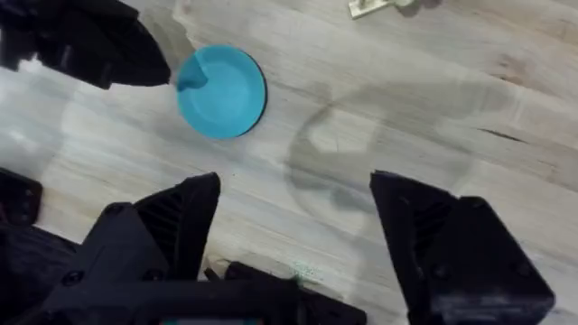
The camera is 41.2 cm above the work surface.
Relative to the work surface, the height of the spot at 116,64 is 14.2 cm.
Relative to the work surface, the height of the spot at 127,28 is 10.1 cm.
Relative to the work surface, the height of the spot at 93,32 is 14.5 cm.
